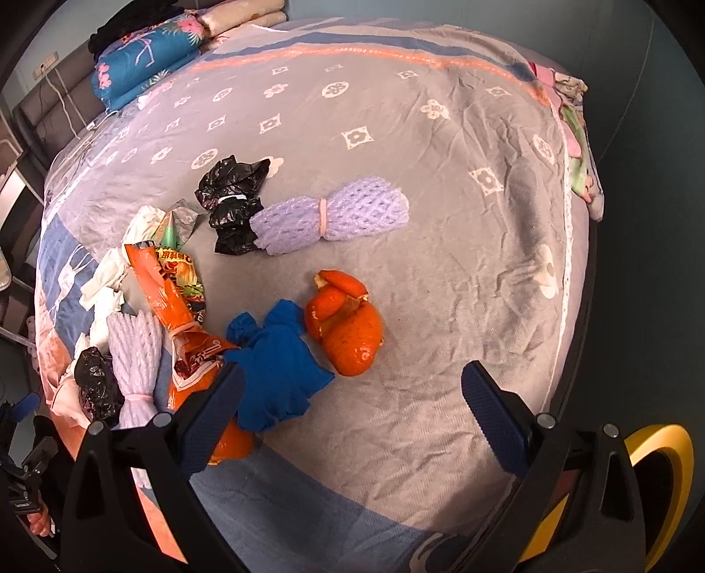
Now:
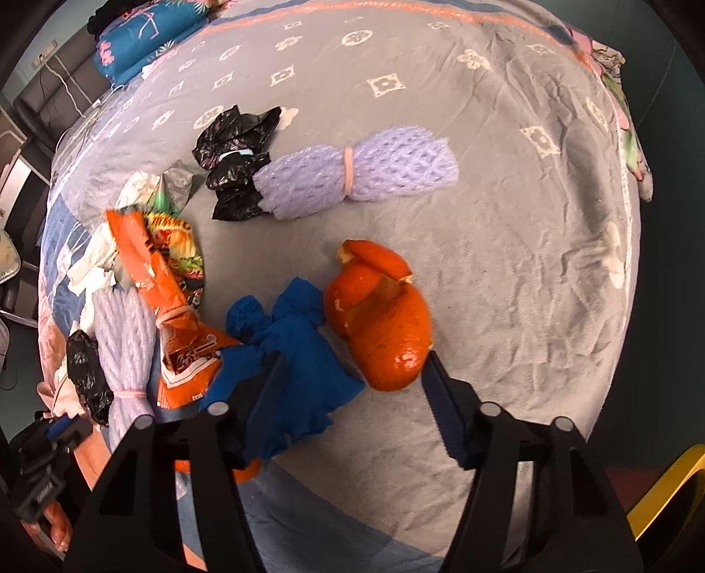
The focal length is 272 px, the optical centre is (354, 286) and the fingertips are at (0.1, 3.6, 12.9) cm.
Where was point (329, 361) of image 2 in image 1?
[306, 358]
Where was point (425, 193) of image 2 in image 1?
[382, 233]
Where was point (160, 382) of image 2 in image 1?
[170, 386]
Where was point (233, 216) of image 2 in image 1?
[231, 250]
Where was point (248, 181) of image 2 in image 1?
[244, 222]
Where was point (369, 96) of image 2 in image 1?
[342, 148]
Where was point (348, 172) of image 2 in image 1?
[322, 218]
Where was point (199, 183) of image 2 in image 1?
[201, 220]
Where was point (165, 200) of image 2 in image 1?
[173, 234]
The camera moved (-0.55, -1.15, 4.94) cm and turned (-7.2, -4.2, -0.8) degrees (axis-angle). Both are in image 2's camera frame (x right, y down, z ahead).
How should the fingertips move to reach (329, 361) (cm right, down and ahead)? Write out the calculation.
Match in image 1: (306, 358)
Lens distortion: small
Corrected for the turn = (306, 358) rotated by (7.2, 4.2, 0.8) degrees = (327, 321)
Parallax in y = 321 - 361 = -40 px
Pixels from centre = 321 - 286 = 35 px
Depth = (focal length * move down - pixels from centre * move ahead) / parallax = (272 * (-1.15) - 35 * 4.94) / (-40) = (-312.8 - 172.9) / (-40) = -485.7 / (-40) = 12.1 cm
Right of the camera: about -1.2 cm
Down from the camera: about 3.5 cm
From the fingertips = (right, down, depth) - fingertips = (-1.2, 3.5, 12.1) - (0.1, 3.6, 12.9) = (-1.3, -0.1, -0.8) cm
Is that point where the fingertips would close? yes
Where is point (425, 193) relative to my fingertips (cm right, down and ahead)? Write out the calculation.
Match in image 1: (382, 233)
Lens distortion: too large to triangulate
Depth by eye: about 17.2 cm
Right of the camera: about 4.8 cm
Down from the camera: about -6.3 cm
From the fingertips = (right, down, depth) - fingertips = (4.8, -6.3, 17.2) - (0.1, 3.6, 12.9) = (4.7, -9.9, 4.3) cm
Is that point where the fingertips would close? no
